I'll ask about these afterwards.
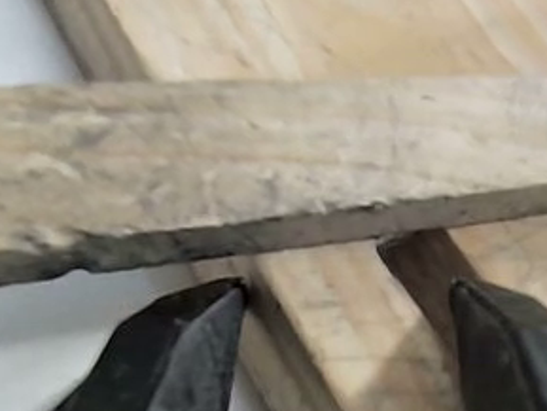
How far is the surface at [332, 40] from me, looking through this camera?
Approx. 13.0 centimetres.
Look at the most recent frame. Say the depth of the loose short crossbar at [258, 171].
Approx. 9.5 centimetres.
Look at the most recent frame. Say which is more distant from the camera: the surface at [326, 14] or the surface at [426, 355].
The surface at [326, 14].
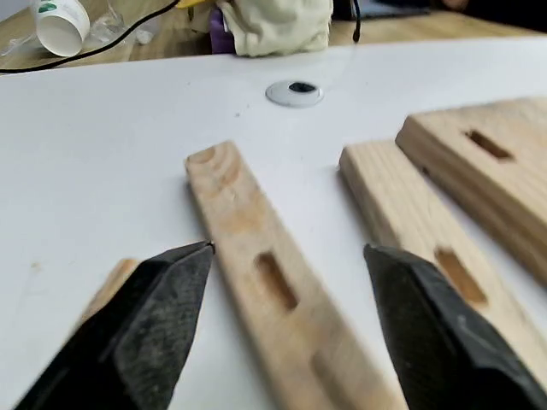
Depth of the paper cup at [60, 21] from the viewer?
Approx. 33.1 centimetres.
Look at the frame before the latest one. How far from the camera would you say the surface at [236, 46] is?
Approx. 12.1 centimetres.
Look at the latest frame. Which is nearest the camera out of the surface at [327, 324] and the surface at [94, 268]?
The surface at [327, 324].
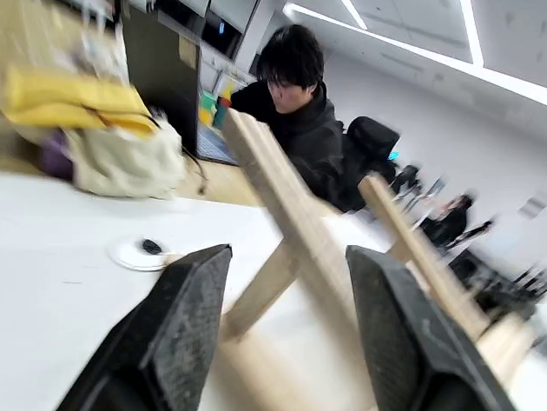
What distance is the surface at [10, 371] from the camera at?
Approx. 16.1 centimetres.
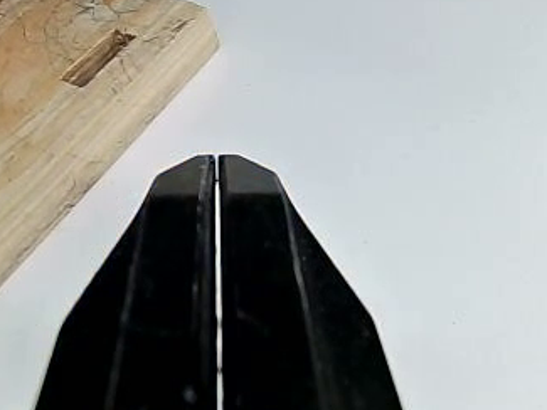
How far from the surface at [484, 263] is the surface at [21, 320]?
Approx. 16.4 centimetres.
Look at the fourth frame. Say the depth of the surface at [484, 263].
Approx. 18.6 centimetres.
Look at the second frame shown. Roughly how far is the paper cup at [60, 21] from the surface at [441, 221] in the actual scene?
Approx. 49.7 centimetres.
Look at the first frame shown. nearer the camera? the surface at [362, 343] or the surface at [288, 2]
The surface at [362, 343].
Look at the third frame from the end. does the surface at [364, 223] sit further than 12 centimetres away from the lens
Yes.
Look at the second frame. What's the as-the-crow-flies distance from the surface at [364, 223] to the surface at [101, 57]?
Approx. 42.3 centimetres.
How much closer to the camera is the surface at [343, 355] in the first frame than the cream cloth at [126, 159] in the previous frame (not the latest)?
28.0 centimetres.
